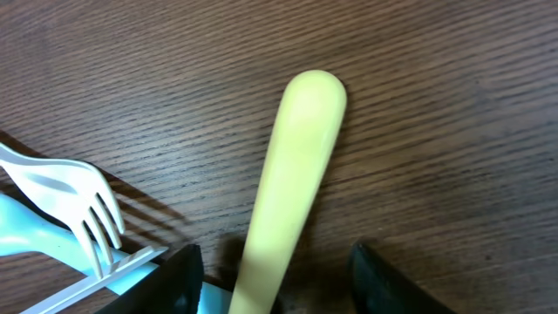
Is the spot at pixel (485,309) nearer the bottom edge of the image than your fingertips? yes
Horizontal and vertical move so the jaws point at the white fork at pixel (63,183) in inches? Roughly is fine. 4 in left; 0 in up
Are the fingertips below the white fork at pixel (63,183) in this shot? yes
